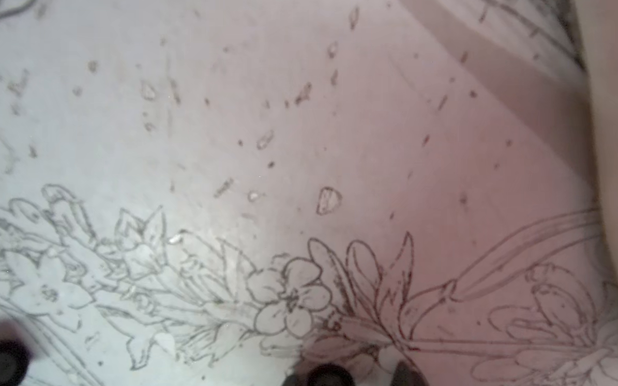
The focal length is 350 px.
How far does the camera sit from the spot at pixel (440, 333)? 8.6 centimetres
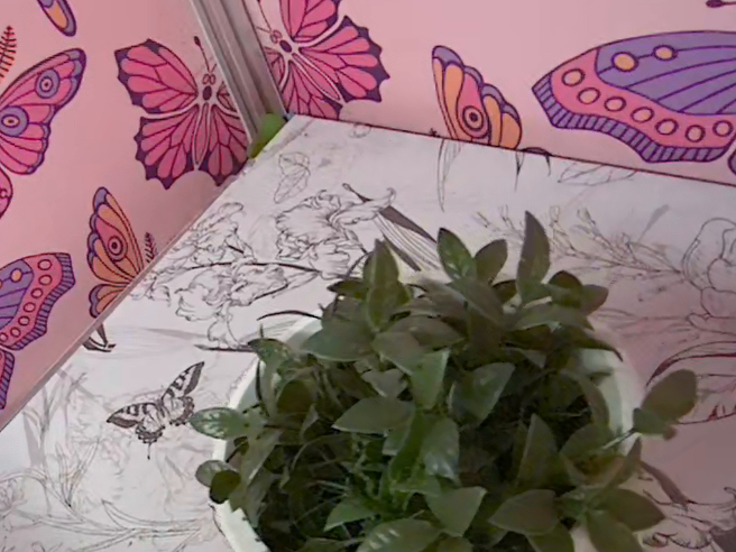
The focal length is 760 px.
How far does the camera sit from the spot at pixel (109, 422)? 59.0 centimetres
